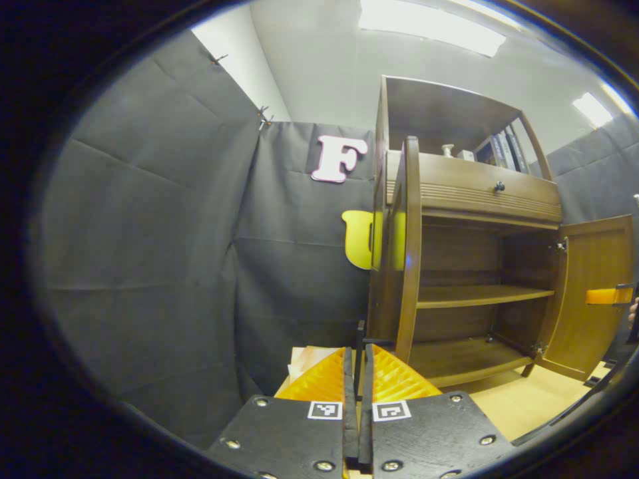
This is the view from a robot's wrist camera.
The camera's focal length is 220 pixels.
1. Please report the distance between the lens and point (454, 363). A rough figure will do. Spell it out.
Four hundred ninety-five millimetres
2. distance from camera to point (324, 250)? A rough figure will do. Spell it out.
Nine hundred ninety-five millimetres
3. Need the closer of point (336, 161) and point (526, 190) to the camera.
Point (526, 190)
